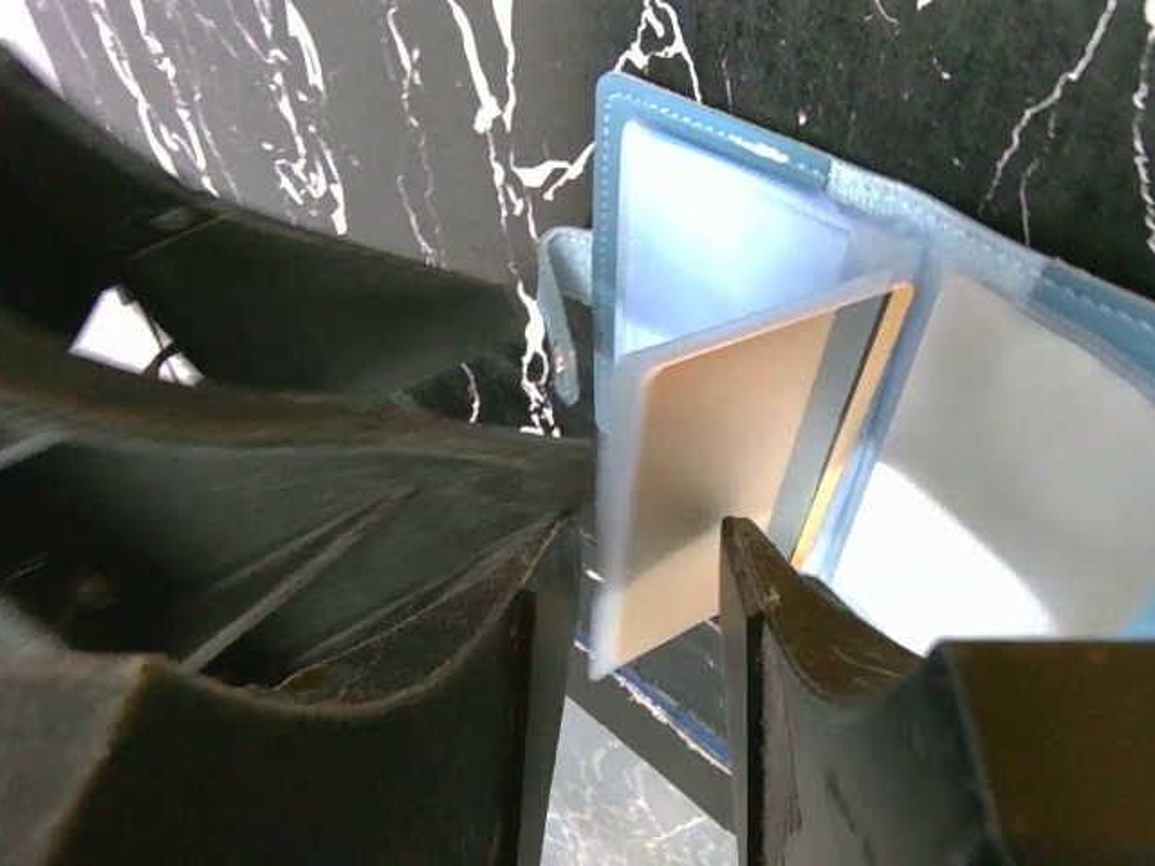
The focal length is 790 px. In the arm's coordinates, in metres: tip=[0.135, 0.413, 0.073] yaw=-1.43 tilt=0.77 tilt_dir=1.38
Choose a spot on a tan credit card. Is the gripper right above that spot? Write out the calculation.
Tan credit card: pixel (715, 453)
Going straight down, the gripper lands at: (644, 533)
Gap right in the image ≈ 0.010 m
Gap up in the image ≈ 0.021 m
Image right, in the arm's axes = (cos(yaw), sin(yaw)) = (cos(-1.43), sin(-1.43)) = (0.140, -0.990)
Image up, in the arm's axes = (-sin(yaw), cos(yaw)) = (0.990, 0.140)
Move = gap right × image right + gap up × image up = 0.010 × (0.140, -0.990) + 0.021 × (0.990, 0.140) = (0.022, -0.007) m
Goal = tip + move = (0.135, 0.413) + (0.022, -0.007) = (0.157, 0.406) m
Length of the move = √(0.022² + (-0.007)²) = 0.023 m
Lined up (within 0.02 m)? 0.023 ≥ 0.02, so no
